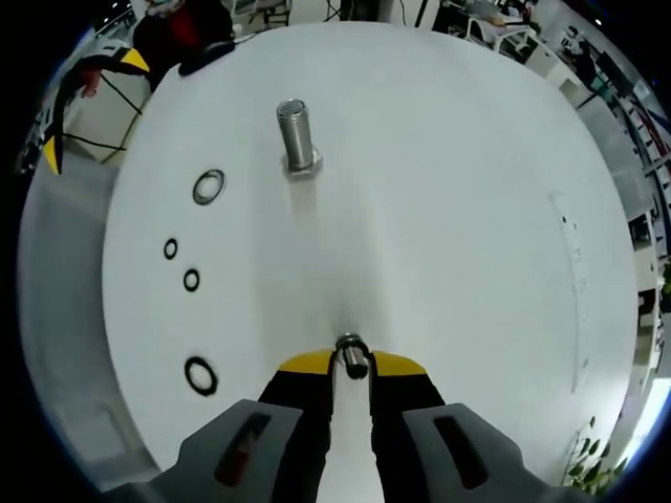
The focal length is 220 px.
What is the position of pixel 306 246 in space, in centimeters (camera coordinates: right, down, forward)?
(-2.6, -0.7, 15.9)

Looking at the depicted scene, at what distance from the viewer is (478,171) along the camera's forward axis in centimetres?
18.2

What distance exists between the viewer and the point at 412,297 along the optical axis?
0.509 ft

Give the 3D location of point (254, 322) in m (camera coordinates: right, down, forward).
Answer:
(-0.064, 0.047, 0.147)

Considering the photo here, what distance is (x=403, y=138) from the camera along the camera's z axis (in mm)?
184

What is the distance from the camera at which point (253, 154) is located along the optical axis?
0.17 metres

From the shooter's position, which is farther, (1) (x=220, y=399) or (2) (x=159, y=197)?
(2) (x=159, y=197)

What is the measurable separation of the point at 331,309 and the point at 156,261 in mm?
166

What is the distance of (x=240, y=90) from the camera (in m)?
0.20

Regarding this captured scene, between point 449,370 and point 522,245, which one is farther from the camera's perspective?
point 522,245

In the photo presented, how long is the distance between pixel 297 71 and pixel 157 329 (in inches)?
12.70

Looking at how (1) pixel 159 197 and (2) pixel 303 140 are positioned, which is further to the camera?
(1) pixel 159 197

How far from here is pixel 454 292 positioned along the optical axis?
0.515 ft

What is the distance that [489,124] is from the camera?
20.2 cm

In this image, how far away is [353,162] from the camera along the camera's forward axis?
17.6 centimetres

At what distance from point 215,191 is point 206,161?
1.63 inches

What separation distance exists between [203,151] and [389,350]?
0.811 ft
